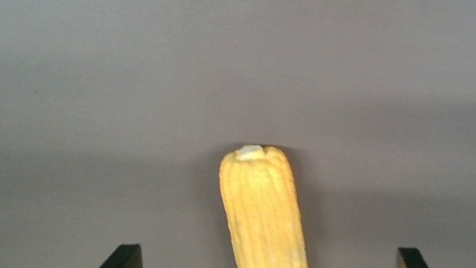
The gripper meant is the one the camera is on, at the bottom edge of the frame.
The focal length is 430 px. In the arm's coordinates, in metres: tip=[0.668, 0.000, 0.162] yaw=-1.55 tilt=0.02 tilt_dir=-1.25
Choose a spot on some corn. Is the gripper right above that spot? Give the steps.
Corn: pixel (258, 188)
Where the gripper would land: (279, 169)
Error right in the picture ≈ -0.014 m
Error up in the picture ≈ -0.010 m
Picture right, in the arm's axes = (cos(yaw), sin(yaw)) = (cos(-1.55), sin(-1.55)) = (0.021, -1.000)
Picture up, in the arm's axes = (-sin(yaw), cos(yaw)) = (1.000, 0.021)
Move = error right × picture right + error up × picture up = -0.014 × (0.021, -1.000) + (-0.010) × (1.000, 0.021) = (-0.010, 0.014) m
Target = tip + move = (0.668, 0.000) + (-0.010, 0.014) = (0.658, 0.014) m
Length of the move = √((-0.010)² + 0.014²) = 0.017 m
Lined up (within 0.02 m)? 0.017 < 0.02, so yes
